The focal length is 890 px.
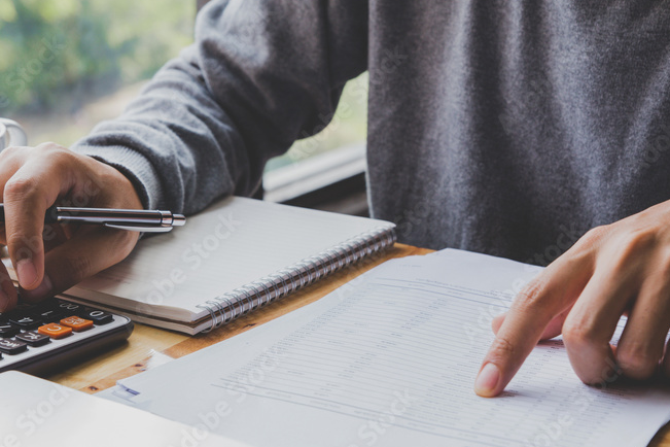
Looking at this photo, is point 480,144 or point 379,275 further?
point 480,144

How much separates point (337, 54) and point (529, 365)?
61 cm

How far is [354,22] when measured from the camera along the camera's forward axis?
111 centimetres

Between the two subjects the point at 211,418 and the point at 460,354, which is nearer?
the point at 211,418

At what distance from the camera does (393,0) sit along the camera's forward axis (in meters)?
1.06

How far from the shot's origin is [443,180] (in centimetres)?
110

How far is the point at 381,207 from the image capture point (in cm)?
115

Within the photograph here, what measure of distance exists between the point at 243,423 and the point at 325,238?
0.33 metres

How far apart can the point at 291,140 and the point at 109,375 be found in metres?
0.58

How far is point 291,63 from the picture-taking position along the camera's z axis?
1.06 metres

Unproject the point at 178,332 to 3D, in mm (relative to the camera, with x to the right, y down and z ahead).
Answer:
(-115, 80, 647)

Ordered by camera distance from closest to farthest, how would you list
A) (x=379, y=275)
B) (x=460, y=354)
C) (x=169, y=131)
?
(x=460, y=354) < (x=379, y=275) < (x=169, y=131)

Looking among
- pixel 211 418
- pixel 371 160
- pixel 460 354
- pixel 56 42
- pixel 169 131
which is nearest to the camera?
pixel 211 418

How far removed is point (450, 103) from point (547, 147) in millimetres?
125

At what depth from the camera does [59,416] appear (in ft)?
1.51

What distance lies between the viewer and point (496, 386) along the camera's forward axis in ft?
1.79

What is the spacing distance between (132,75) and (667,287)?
1.11 m

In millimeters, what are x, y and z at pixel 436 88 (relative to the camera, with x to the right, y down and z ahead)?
(121, -161, 1082)

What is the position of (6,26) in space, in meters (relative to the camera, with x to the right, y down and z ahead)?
(-0.49, -0.30, 1.32)

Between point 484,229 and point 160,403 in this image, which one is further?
point 484,229

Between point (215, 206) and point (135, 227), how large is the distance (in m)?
0.19

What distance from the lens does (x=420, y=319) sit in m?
0.66

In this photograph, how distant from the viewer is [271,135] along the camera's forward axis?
1.07m
